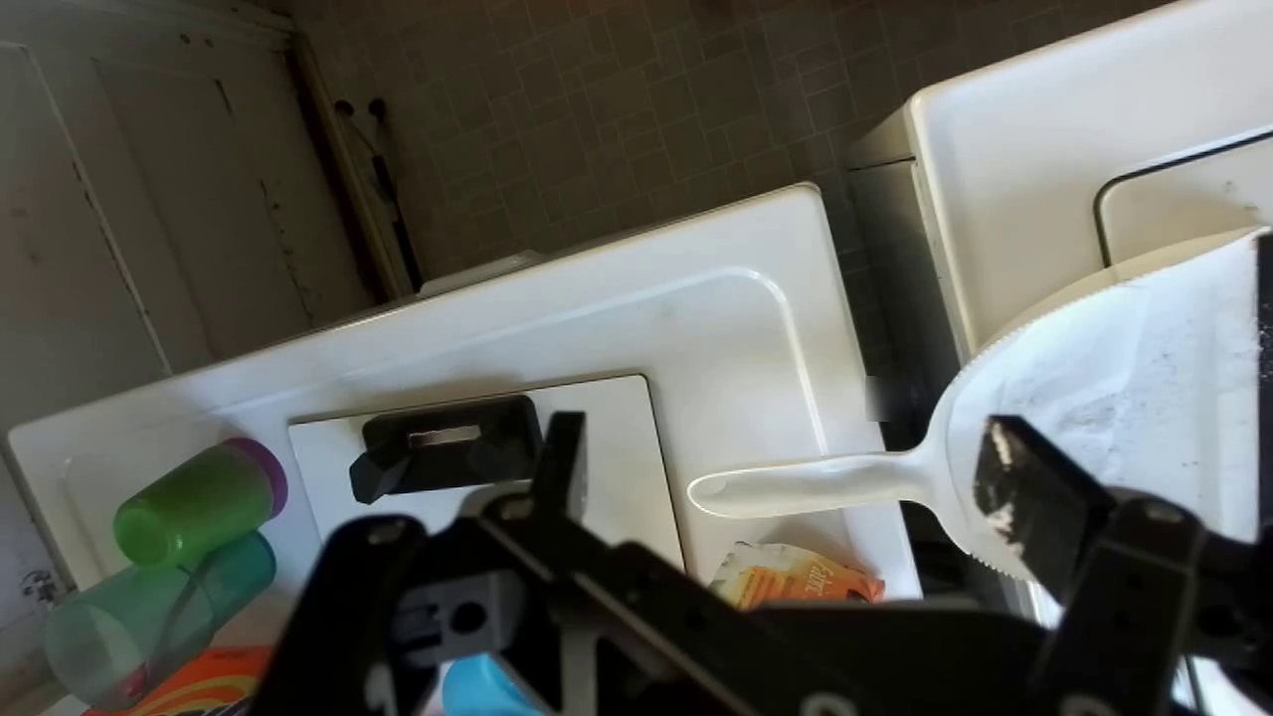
**Question:** Measured side to side, is the green cup larger than 9 cm? (yes/no)
**Answer:** No.

**Question:** Which has more distance from the camera: the white dustpan or the green cup? Answer in a sentence.
**Answer:** It would be the green cup.

